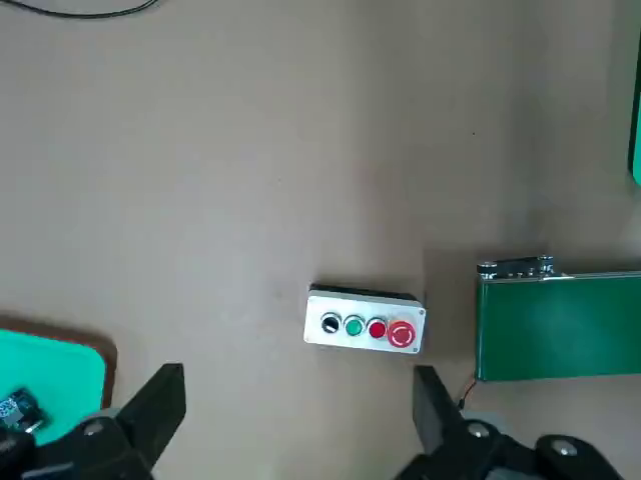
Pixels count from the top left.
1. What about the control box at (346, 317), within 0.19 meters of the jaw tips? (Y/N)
N
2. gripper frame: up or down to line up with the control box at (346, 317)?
Down
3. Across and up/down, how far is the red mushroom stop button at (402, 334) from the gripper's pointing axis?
0.11 meters to the right and 0.12 meters down
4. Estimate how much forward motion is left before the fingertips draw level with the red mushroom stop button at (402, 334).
Approx. 0.37 meters
